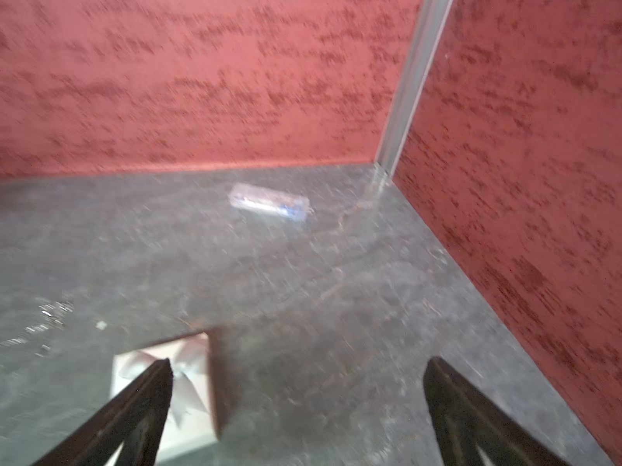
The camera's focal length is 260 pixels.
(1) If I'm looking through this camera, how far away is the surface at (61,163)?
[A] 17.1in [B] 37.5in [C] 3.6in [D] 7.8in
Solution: A
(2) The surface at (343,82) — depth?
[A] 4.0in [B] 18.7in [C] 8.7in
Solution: B
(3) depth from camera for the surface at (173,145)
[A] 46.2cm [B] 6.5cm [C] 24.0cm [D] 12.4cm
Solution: A
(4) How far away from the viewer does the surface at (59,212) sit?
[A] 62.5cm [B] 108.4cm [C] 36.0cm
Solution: C
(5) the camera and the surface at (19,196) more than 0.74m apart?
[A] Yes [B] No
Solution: B
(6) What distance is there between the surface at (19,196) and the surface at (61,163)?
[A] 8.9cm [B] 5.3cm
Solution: A
